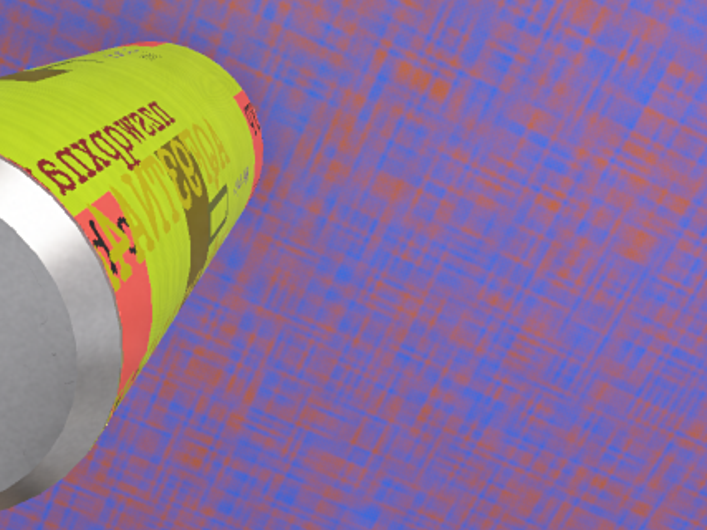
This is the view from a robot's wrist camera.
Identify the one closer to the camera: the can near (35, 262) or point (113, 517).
the can near (35, 262)
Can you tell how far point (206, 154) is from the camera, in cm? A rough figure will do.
17cm
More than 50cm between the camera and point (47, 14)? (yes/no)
no
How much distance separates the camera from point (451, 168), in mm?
234mm
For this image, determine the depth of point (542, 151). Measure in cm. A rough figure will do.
23cm
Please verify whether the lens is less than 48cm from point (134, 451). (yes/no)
yes
